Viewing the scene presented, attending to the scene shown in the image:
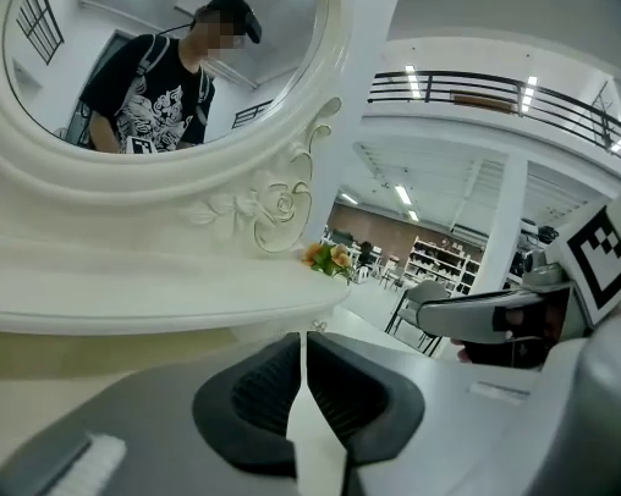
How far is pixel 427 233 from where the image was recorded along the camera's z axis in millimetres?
4523

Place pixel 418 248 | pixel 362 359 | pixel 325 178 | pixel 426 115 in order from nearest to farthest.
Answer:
pixel 362 359 < pixel 325 178 < pixel 426 115 < pixel 418 248

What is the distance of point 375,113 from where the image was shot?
2.06 m

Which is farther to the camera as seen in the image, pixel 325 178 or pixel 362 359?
pixel 325 178

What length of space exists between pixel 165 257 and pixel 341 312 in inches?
13.75

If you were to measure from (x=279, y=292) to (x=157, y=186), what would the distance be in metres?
0.17

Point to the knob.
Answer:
(318,325)

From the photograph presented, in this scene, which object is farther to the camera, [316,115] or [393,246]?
[393,246]

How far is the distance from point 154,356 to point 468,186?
388.5cm

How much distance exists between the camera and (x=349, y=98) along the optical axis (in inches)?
13.10

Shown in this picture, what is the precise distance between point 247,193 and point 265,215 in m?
0.04

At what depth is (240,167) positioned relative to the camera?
7.73 inches

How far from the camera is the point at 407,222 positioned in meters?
4.59

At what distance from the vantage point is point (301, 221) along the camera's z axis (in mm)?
310

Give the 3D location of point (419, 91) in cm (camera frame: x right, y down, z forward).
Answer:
(160.4, -226.9, 194.3)

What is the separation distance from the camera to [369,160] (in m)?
3.29

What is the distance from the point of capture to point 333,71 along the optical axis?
23.4 centimetres

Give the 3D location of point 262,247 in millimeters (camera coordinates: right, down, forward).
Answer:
(-72, -1, 270)
